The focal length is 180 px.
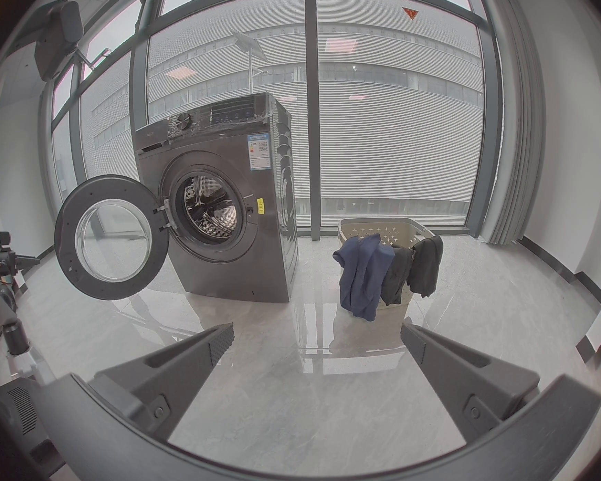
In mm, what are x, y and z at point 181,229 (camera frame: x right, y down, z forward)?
(-504, -45, 682)

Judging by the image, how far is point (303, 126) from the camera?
107.6 cm

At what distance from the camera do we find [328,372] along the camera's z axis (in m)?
0.524

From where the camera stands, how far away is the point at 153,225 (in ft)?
1.942

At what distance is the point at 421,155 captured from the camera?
3.620 feet

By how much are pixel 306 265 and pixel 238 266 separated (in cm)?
46.2

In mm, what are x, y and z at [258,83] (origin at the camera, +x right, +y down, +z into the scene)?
(-305, -1062, 963)

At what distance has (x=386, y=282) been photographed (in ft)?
1.908

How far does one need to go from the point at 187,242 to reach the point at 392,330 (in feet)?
3.075

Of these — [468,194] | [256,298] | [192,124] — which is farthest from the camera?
[468,194]

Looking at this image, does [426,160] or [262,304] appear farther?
[426,160]

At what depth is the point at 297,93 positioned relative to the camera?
976mm

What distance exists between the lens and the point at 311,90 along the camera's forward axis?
872 millimetres

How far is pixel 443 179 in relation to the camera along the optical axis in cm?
116.4

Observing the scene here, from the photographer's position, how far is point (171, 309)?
790 mm

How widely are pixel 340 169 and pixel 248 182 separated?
881mm

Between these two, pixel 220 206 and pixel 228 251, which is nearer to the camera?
pixel 228 251

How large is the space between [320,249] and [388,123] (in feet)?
3.375

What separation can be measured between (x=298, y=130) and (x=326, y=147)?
22.9 cm

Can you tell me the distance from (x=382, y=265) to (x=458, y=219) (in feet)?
4.744

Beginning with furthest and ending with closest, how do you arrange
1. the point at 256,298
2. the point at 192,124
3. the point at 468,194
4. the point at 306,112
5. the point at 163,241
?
the point at 468,194, the point at 306,112, the point at 256,298, the point at 163,241, the point at 192,124

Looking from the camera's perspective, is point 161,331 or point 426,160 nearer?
point 161,331

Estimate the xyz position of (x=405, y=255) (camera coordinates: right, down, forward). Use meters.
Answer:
(0.363, 0.054, 0.561)
